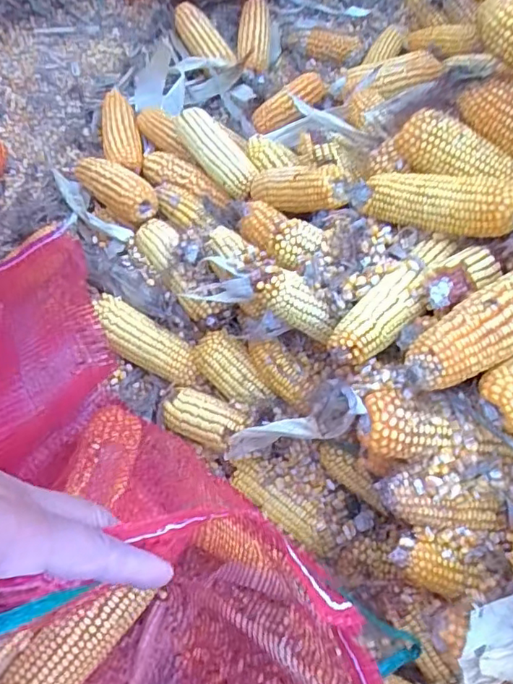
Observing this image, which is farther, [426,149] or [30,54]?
[30,54]

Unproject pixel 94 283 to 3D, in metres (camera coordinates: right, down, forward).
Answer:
(-0.194, -0.071, 0.658)

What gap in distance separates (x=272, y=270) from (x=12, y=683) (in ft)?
1.348

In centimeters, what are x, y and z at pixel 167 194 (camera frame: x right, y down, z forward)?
(-10.6, -17.5, 65.2)

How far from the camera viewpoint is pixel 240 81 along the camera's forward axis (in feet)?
2.414

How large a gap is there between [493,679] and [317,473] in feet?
0.816

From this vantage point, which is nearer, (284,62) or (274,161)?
(274,161)

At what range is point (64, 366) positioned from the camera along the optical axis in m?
0.491

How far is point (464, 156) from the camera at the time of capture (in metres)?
0.460

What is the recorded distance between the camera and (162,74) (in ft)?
2.438

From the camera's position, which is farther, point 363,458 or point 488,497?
point 363,458

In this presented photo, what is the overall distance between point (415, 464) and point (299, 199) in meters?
0.277

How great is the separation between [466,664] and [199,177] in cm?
55.1

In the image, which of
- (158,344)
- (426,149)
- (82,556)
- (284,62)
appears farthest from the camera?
(284,62)

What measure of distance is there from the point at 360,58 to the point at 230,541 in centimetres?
65.4

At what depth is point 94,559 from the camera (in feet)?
0.637

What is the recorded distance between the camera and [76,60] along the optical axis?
0.805 metres

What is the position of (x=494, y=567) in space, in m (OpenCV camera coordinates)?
(0.181, 0.172, 0.419)

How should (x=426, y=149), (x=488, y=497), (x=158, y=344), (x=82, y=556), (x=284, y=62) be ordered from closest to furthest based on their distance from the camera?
(x=82, y=556) → (x=488, y=497) → (x=426, y=149) → (x=158, y=344) → (x=284, y=62)

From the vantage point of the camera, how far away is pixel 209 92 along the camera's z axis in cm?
75.9

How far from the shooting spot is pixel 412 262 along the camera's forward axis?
1.510 feet

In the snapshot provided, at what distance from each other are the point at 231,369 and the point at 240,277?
0.313 feet

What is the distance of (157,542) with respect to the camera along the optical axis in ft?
0.761
